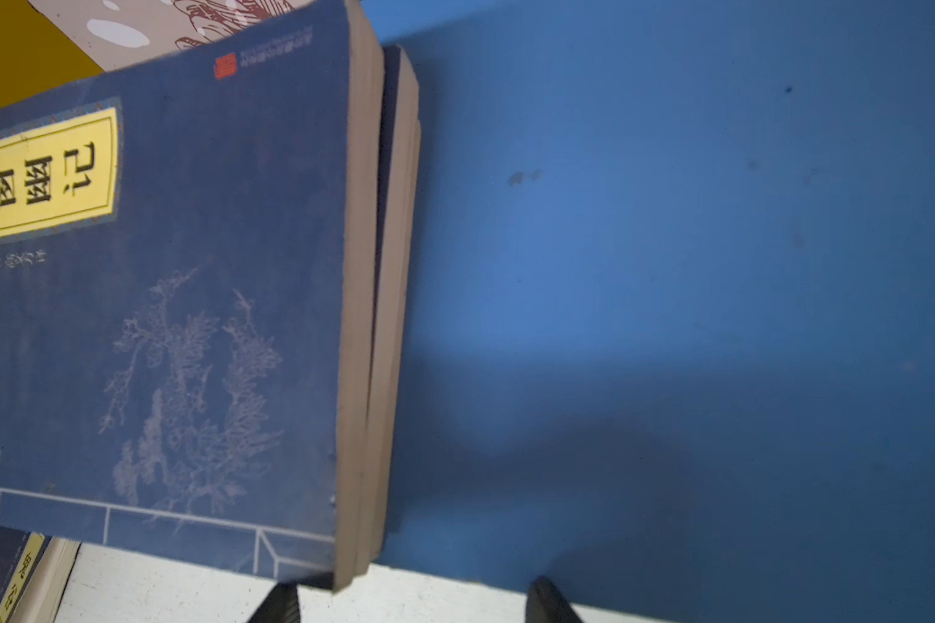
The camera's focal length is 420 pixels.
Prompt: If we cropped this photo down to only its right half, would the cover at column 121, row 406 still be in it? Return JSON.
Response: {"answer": "no"}

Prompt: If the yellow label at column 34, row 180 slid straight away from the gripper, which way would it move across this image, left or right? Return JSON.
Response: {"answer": "left"}

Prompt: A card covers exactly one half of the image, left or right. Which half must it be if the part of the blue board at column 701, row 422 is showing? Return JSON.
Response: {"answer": "left"}

